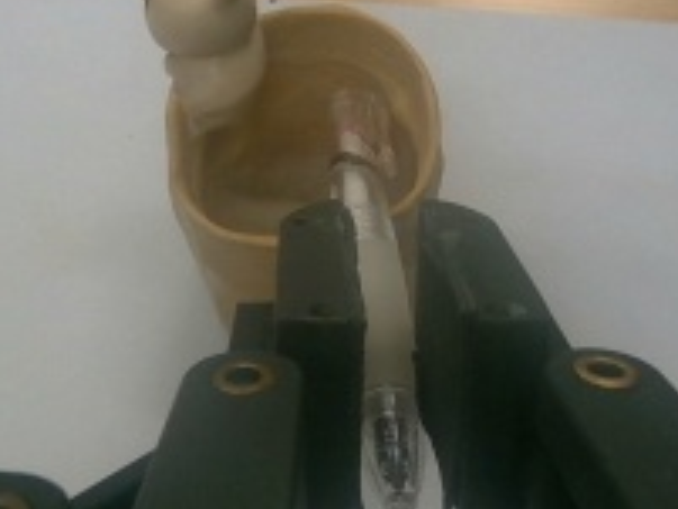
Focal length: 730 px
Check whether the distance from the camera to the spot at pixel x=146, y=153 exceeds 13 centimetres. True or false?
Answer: True.
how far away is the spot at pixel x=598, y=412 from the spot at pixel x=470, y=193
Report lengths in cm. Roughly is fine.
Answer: Measured in 3D, the distance from the spot at pixel x=470, y=193 to the spot at pixel x=598, y=412 is 19 centimetres.
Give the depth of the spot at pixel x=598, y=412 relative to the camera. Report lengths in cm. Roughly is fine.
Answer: The spot at pixel x=598, y=412 lies at roughly 7 centimetres from the camera.
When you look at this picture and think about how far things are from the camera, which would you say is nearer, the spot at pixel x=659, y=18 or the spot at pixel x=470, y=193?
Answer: Of the spot at pixel x=470, y=193 and the spot at pixel x=659, y=18, the one nearer the lens is the spot at pixel x=470, y=193.
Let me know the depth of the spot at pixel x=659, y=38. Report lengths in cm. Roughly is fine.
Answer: The camera is separated from the spot at pixel x=659, y=38 by 30 centimetres.
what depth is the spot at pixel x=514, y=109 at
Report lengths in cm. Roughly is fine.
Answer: From the look of it, the spot at pixel x=514, y=109 is 28 centimetres from the camera.
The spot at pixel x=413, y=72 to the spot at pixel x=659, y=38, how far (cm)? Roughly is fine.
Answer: The actual distance between the spot at pixel x=413, y=72 and the spot at pixel x=659, y=38 is close to 16 centimetres.
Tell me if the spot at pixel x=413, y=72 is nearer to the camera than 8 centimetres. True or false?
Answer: False.
